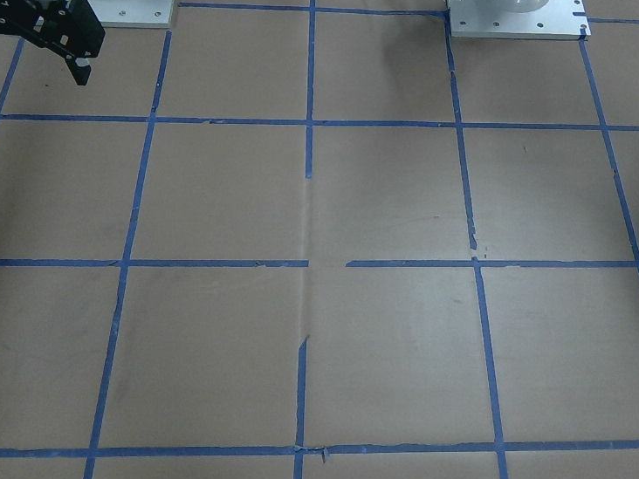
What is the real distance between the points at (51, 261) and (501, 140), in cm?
68.7
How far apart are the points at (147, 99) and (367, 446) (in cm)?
62.1
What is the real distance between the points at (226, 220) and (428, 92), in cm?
39.0
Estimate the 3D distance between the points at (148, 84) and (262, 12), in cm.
24.1
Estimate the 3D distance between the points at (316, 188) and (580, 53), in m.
0.537
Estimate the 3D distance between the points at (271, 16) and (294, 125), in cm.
24.4
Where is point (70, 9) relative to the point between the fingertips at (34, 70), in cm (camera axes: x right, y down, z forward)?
7.3, -3.3, -8.6
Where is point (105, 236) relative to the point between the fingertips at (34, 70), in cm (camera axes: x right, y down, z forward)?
-5.7, 18.5, 29.6
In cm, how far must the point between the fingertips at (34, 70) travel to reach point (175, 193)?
36.1
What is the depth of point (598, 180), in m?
0.943
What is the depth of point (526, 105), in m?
1.009
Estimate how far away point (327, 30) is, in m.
1.068
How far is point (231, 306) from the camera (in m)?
0.819
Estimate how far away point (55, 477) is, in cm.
70.4
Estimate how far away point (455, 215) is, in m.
0.905
